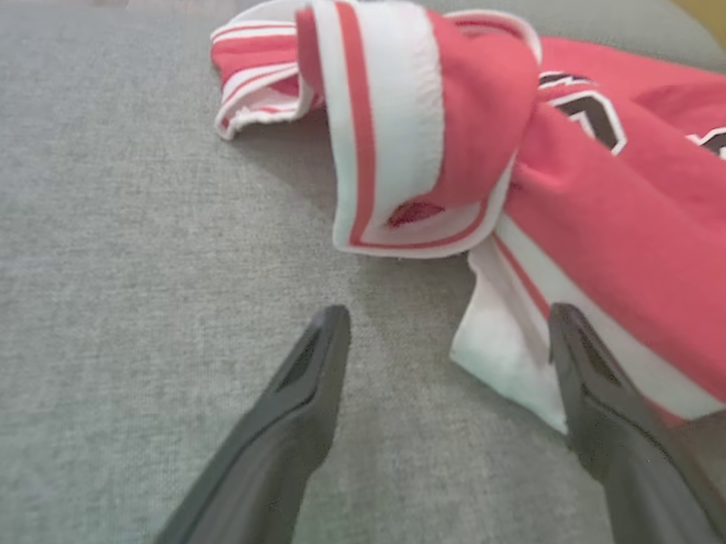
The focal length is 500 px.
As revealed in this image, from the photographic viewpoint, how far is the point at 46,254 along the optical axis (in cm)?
13.0

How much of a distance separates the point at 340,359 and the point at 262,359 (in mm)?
26

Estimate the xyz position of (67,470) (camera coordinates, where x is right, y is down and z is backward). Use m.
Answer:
(-0.052, 0.035, -0.096)

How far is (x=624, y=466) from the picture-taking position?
0.068 meters

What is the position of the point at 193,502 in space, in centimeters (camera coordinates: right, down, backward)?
(-2.1, 2.9, -6.6)

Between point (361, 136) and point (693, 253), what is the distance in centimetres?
7.3

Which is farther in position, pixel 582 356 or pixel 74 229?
pixel 74 229

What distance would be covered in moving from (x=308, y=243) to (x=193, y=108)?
0.079 meters

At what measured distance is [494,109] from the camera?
0.330ft

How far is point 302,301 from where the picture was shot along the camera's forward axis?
0.415 ft

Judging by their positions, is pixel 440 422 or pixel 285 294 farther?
pixel 285 294

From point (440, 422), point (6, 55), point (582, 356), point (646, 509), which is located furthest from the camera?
point (6, 55)

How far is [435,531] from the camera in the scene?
9.2cm

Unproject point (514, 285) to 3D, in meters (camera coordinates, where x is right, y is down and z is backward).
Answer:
(0.036, 0.003, -0.116)

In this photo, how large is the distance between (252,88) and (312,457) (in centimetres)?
12.1

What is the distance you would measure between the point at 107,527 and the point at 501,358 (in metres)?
0.080

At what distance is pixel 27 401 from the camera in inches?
4.11

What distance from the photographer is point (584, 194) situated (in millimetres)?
102

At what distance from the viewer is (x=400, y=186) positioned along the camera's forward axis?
10.5 cm

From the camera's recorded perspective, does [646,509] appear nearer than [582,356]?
Yes

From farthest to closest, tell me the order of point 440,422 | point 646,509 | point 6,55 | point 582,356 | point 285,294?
1. point 6,55
2. point 285,294
3. point 440,422
4. point 582,356
5. point 646,509

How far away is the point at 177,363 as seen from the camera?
0.112 meters

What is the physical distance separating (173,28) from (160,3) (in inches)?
44.66
